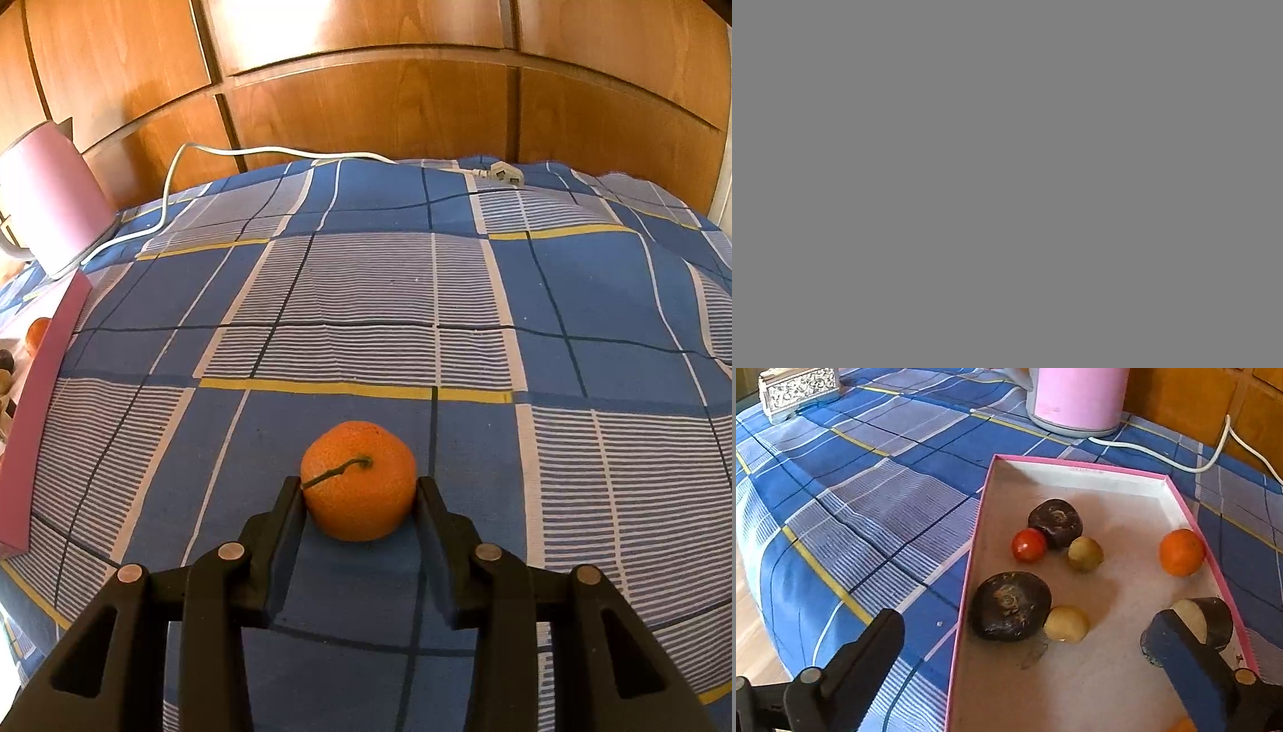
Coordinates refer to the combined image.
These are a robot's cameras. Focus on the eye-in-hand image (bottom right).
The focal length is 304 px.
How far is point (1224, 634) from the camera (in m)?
0.133
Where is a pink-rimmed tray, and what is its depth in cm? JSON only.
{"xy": [974, 554], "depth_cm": 20.4}
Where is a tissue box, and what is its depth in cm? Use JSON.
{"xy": [798, 386], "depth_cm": 41.3}
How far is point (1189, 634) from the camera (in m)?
0.087
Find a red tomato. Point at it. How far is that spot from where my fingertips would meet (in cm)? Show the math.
Where the fingertips would meet: pixel (1026, 601), depth ~ 13.1 cm
Red tomato: pixel (1029, 545), depth ~ 21.9 cm
Forward = object depth - fingertip depth = 21.9 - 13.1 = 8.8 cm
Right of the fingertips ~ 0.2 cm
Down from the fingertips ~ -1.8 cm
Total distance = sqrt(forward**2 + right**2 + down**2) = sqrt(8.8**2 + 0.2**2 + (-1.8)**2) = 9.0 cm
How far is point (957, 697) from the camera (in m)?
0.142
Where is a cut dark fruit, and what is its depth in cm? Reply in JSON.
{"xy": [1202, 616], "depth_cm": 13.5}
